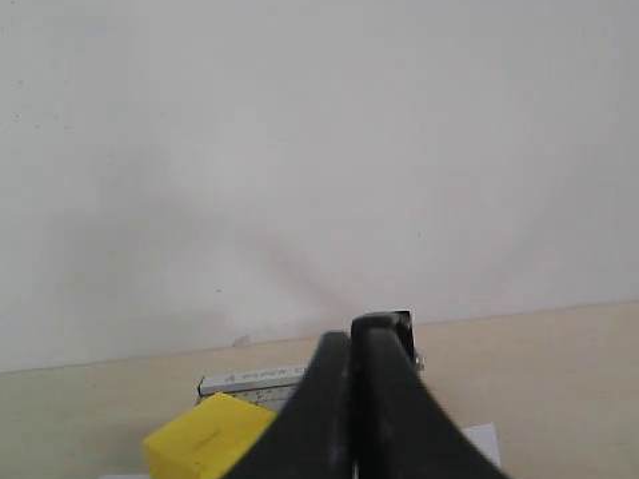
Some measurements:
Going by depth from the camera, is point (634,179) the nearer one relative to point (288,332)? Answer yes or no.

yes

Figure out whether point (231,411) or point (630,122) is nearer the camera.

point (231,411)

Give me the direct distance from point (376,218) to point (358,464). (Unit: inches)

about 22.0 inches

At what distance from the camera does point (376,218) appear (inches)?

about 25.8 inches

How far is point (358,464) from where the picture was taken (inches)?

about 4.1 inches

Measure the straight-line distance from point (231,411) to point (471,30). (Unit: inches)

about 15.1 inches

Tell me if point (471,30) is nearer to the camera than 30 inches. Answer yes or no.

yes

